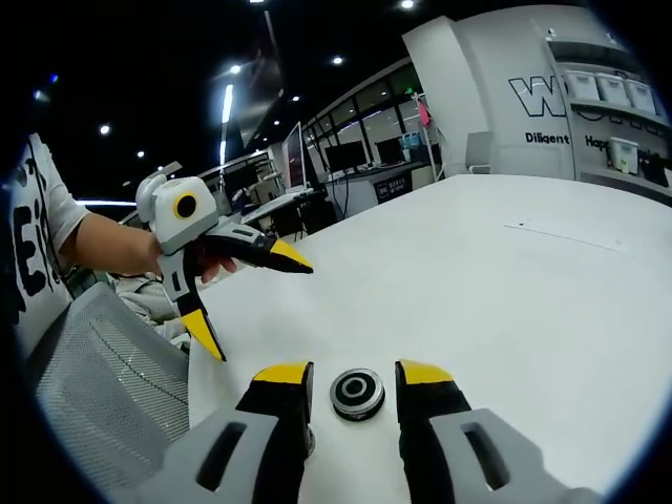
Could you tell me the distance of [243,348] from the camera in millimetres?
255

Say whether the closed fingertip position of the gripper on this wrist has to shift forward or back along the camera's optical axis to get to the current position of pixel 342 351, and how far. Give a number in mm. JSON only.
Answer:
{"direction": "forward", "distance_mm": 89}

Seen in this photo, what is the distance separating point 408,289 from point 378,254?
132 millimetres

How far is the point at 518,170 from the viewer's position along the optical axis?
2.788ft

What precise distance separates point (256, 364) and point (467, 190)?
759 mm

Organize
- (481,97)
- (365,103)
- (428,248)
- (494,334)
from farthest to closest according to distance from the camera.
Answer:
1. (365,103)
2. (481,97)
3. (428,248)
4. (494,334)

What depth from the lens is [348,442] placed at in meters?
0.122

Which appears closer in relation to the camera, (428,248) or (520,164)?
(428,248)

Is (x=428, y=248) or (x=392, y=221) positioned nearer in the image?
(x=428, y=248)

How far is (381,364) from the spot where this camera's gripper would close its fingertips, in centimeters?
7.6

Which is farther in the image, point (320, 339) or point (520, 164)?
point (520, 164)

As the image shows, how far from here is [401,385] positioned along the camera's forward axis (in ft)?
0.258

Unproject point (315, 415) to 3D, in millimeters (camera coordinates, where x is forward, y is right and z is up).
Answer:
(151, -25, -132)

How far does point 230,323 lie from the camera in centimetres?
31.7

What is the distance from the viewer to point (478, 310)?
0.665 feet

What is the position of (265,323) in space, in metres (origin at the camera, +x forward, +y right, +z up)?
(0.296, -0.116, -0.096)

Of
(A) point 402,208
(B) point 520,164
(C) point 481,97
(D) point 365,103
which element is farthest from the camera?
(D) point 365,103

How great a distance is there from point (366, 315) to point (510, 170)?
3.923 ft

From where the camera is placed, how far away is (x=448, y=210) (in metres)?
0.512

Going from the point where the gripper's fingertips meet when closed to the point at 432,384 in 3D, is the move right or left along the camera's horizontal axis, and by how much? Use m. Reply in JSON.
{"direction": "right", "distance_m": 0.030}

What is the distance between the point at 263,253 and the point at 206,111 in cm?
419.5

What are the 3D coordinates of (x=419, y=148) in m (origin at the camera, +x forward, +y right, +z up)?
(2.408, 0.910, 1.348)

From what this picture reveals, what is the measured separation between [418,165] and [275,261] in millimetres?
2470

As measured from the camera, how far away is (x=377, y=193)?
7.251 feet

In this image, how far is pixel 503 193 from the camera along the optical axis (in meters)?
0.527

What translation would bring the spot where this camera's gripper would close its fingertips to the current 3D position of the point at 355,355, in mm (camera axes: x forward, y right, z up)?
(80, 6, -35)

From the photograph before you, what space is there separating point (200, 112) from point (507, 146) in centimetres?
423.3
